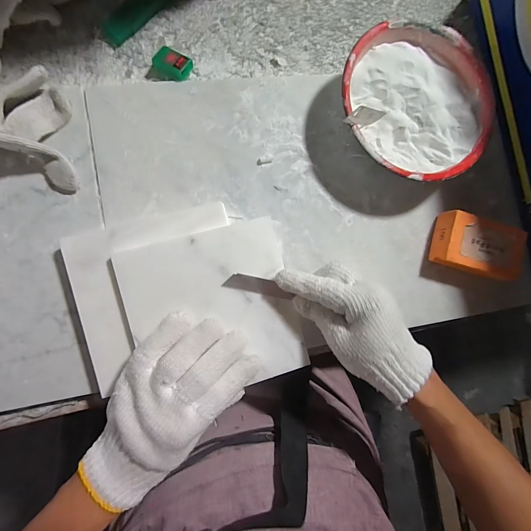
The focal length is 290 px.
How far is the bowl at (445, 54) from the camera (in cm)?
31.8
